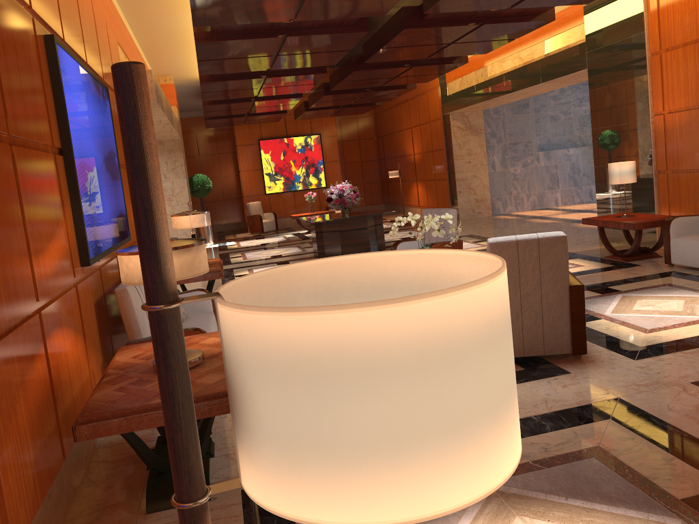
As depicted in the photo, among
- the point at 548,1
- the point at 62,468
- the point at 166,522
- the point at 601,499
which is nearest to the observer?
the point at 601,499

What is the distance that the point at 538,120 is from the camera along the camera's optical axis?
53.5 ft

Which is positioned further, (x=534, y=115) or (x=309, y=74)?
(x=534, y=115)

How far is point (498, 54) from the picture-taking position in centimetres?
1242

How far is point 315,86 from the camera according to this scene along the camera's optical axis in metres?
17.9

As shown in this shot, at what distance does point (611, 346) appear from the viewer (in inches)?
182

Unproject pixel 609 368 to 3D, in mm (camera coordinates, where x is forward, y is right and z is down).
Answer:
(4175, 1793, 904)

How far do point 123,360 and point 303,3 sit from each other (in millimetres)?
4147

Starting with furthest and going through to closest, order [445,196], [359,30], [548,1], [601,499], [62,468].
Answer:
[445,196]
[359,30]
[548,1]
[62,468]
[601,499]

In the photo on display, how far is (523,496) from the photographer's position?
274 cm

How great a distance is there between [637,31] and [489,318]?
9192 mm

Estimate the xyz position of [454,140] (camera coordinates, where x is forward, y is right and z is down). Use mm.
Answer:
(15405, 2669, -2470)

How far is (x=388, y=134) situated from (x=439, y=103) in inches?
193

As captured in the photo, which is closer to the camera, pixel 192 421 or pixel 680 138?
pixel 192 421

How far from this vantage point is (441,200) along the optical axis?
16561 mm

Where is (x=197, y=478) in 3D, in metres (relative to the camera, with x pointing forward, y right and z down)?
(0.58, -0.15, 0.23)

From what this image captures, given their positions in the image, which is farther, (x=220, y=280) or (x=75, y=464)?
(x=220, y=280)

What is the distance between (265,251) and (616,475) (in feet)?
36.6

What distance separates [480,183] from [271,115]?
19.2ft

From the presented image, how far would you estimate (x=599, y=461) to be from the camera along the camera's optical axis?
2.97 m

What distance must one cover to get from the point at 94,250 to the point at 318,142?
15557 millimetres

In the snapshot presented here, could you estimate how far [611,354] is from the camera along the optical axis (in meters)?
4.46

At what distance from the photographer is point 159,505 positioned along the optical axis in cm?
298
